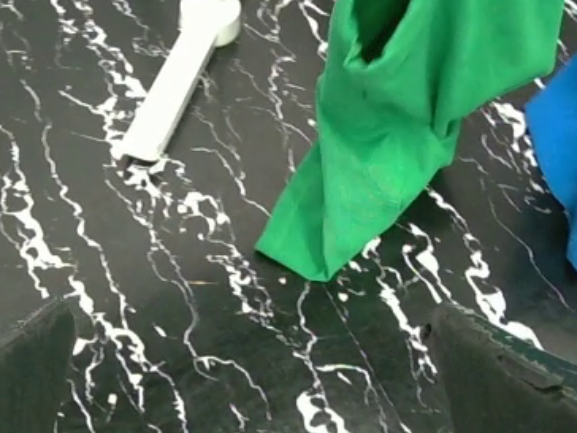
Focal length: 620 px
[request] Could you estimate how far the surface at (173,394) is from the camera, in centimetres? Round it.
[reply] Roughly 43 cm.
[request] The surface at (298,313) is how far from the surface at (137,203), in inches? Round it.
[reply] roughly 6 in
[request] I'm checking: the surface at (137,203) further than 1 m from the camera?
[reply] No.
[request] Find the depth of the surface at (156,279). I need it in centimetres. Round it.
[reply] I'd say 48 cm.
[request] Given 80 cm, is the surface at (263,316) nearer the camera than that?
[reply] Yes.
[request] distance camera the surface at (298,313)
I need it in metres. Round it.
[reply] Somewhere near 0.48 m.
